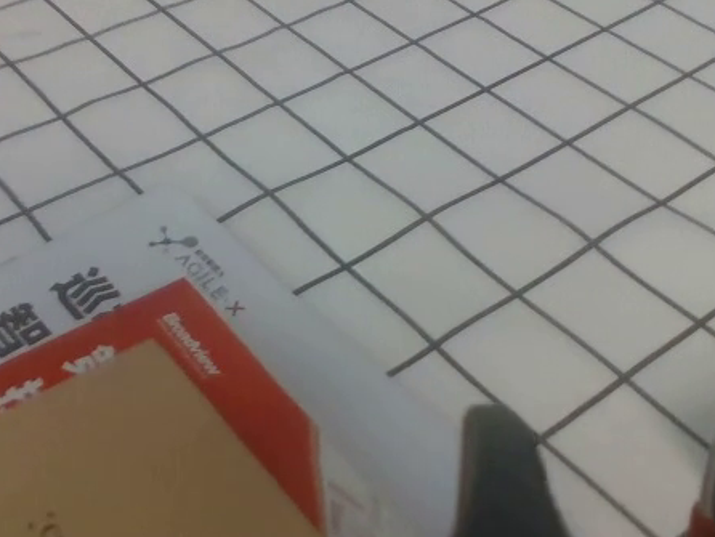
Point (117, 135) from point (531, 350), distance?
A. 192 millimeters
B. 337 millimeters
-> A. 192 millimeters
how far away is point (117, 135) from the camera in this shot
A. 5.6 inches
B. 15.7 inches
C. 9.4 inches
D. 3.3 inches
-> B. 15.7 inches
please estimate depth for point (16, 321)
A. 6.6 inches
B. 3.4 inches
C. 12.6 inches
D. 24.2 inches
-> C. 12.6 inches
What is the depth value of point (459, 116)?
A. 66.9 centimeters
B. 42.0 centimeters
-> B. 42.0 centimeters
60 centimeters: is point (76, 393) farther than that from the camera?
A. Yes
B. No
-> B. No
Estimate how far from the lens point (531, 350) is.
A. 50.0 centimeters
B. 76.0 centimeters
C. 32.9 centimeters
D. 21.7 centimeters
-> C. 32.9 centimeters
